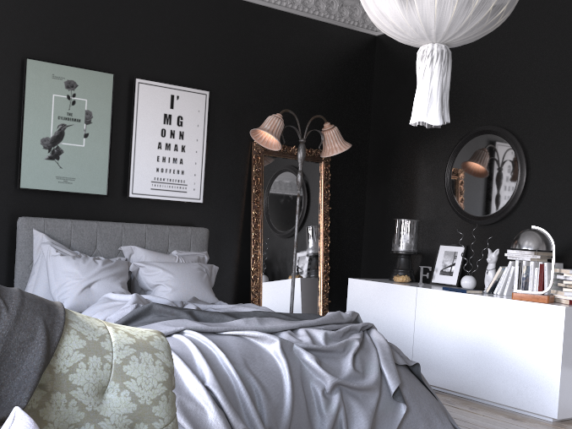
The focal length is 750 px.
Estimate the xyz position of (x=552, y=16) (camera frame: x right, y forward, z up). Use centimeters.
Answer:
(229, 665, 170)

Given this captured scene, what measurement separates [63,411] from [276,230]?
5.45 metres

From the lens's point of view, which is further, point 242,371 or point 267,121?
point 267,121

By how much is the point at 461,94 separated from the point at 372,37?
1457mm

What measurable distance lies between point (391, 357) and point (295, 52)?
397 centimetres

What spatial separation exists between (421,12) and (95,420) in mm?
2294

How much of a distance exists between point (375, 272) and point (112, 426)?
6156 millimetres

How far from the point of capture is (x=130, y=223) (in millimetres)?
6534

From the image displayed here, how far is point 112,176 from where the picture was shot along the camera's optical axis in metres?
6.57

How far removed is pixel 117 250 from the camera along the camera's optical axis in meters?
6.42

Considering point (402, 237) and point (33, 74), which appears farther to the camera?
point (402, 237)

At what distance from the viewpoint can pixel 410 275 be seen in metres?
7.50

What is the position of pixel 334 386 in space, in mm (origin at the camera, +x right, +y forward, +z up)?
(284, 4392, -1013)

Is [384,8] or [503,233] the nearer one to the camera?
[384,8]

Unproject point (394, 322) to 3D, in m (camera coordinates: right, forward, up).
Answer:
(1.01, 6.98, -1.00)

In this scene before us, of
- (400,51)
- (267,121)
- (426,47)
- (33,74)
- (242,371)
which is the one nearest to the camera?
(426,47)

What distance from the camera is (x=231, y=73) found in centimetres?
729

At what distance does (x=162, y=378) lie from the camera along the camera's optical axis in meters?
2.33

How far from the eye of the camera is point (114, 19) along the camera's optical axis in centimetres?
656

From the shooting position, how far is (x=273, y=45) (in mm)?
7579

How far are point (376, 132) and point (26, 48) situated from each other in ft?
12.6

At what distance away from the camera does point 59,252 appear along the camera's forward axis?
5.82 metres

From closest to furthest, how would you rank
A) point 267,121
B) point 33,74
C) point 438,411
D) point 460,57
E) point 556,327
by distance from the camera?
1. point 438,411
2. point 556,327
3. point 33,74
4. point 267,121
5. point 460,57
